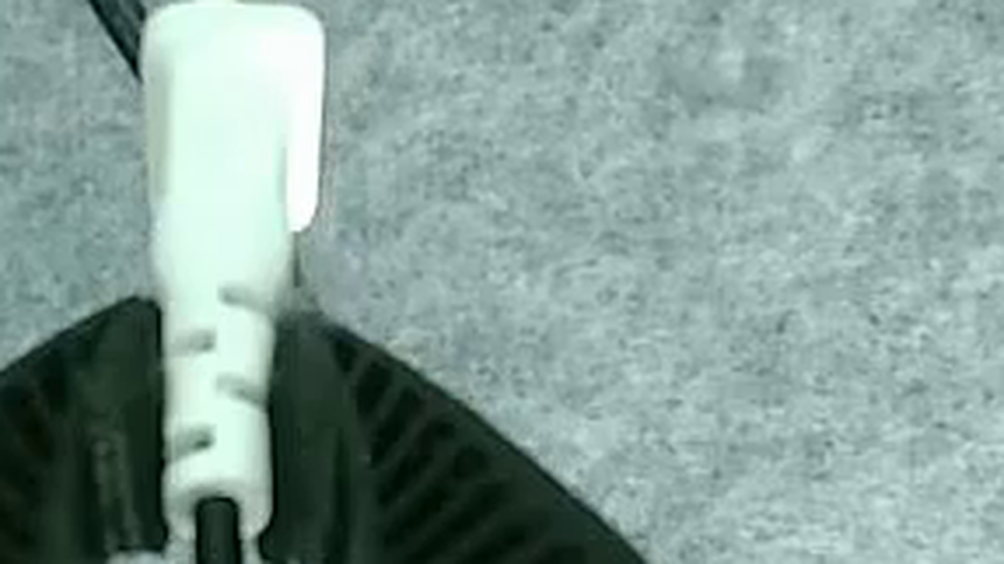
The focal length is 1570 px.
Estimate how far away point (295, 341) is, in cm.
12.5
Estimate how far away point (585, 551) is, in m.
0.099
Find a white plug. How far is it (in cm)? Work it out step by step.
Location: (236, 64)
Edge pixels: (234, 1), (234, 499)
Size in the image = 499 - 1 = 498 px
True size ≈ 4.0 cm
Distance = focal length · true size / size in the image = 1570 · 4.0 / 498 = 12.6 cm
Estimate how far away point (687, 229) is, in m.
0.204
